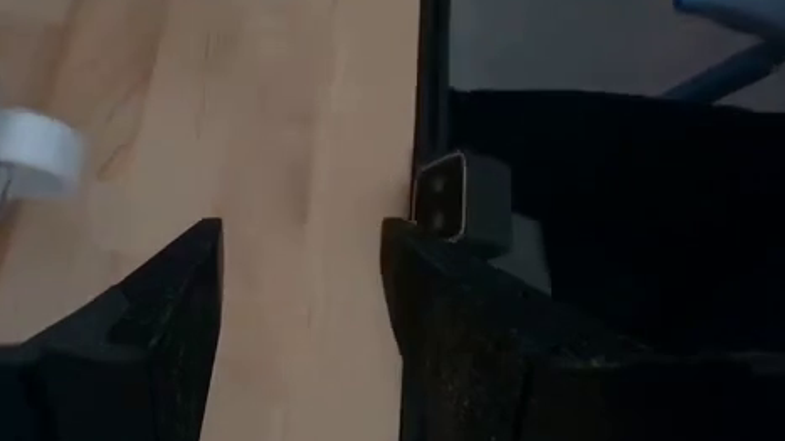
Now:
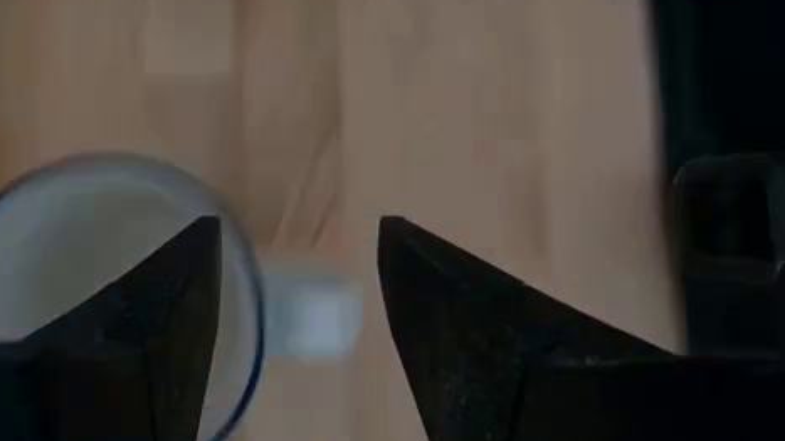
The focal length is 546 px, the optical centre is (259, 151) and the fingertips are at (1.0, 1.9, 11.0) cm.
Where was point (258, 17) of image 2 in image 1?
out of view
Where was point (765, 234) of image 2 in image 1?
[459, 221]
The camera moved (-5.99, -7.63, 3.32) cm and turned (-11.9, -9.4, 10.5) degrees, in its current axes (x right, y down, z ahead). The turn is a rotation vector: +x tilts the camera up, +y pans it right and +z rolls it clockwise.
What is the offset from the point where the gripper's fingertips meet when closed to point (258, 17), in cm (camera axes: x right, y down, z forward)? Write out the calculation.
Match in image 1: out of view, so can't triangulate
Depth ≈ 25.7 cm
Right of the camera = (x - centre x) · depth / focal length = (258 - 259) · 25.7 / 546 = 0.0 cm
Down from the camera = (y - centre y) · depth / focal length = (17 - 151) · 25.7 / 546 = -6.3 cm
From the fingertips = (right, down, depth) - fingertips = (0.0, -6.3, 25.7) - (1.0, 1.9, 11.0) = (-1.0, -8.2, 14.7) cm
Is that point where the fingertips would close? no
